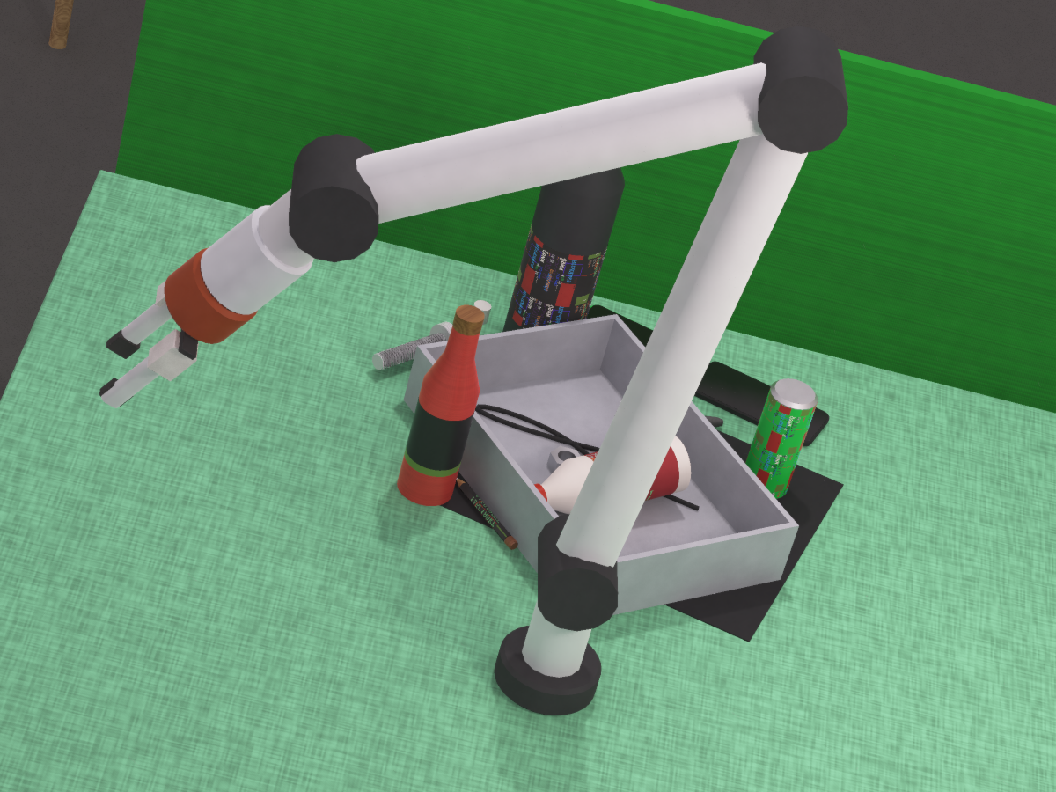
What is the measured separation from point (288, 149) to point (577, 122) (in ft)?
4.129

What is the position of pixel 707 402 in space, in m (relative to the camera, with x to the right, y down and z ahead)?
(0.204, 0.007, 3.796)

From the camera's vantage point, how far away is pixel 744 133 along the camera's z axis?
9.595 feet

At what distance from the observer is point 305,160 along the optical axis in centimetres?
294.1

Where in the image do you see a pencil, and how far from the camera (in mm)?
[487,515], 3523 mm

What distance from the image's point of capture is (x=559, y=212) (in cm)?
366.3

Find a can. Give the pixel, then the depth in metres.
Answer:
(781,434), 3.612 metres

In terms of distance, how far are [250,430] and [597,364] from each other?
0.440 m

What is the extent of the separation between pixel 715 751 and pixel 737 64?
1003 mm

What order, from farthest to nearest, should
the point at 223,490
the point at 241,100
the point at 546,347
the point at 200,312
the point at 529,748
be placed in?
the point at 241,100, the point at 546,347, the point at 223,490, the point at 529,748, the point at 200,312

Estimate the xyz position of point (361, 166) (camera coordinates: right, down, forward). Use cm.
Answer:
(-14.6, -20.0, 292.2)

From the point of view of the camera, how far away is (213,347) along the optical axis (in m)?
3.671

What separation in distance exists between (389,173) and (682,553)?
0.698 meters

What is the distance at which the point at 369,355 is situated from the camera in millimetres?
3722

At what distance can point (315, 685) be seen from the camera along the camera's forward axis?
3.265 m

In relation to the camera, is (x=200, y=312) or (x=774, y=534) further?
(x=774, y=534)

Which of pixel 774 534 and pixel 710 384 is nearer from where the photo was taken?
pixel 774 534

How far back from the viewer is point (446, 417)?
3.459 meters

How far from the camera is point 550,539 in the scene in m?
3.256
